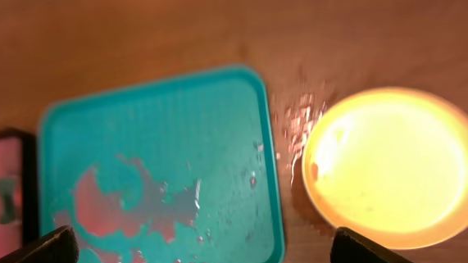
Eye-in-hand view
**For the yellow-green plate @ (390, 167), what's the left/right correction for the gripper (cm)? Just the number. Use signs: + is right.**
23.7

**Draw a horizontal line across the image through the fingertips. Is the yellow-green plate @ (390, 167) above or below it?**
above

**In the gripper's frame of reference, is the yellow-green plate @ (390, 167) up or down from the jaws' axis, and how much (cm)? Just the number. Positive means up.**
-9.3

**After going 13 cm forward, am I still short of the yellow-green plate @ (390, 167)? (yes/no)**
yes

